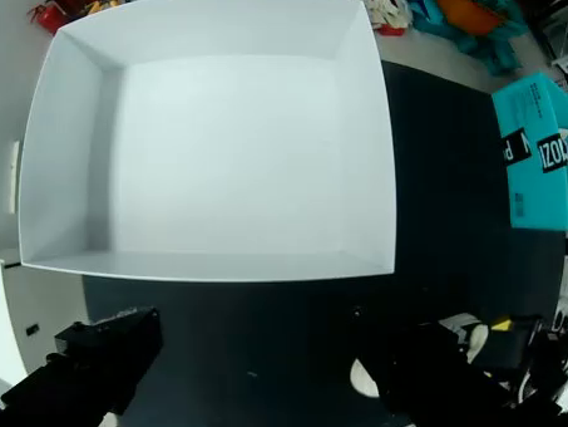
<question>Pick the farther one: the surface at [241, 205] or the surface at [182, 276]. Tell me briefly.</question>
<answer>The surface at [241, 205].</answer>
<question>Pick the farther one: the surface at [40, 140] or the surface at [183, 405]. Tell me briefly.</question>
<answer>The surface at [183, 405].</answer>
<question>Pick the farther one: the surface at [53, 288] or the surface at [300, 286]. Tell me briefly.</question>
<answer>The surface at [53, 288].</answer>
